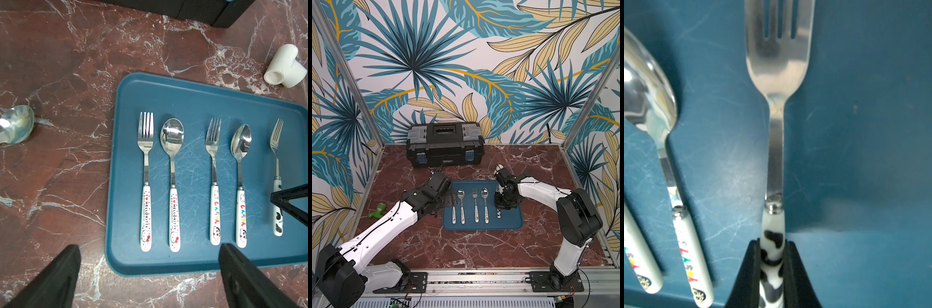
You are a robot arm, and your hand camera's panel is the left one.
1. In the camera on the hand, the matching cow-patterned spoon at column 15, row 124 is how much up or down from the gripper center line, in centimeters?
2.5cm up
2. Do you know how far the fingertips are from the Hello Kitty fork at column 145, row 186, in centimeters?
14.7cm
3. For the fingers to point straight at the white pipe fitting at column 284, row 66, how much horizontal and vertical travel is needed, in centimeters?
24.0cm to the right; 7.9cm up
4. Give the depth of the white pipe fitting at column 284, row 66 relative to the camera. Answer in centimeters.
30.6cm
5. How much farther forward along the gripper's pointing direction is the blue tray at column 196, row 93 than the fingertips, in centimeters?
23.8cm
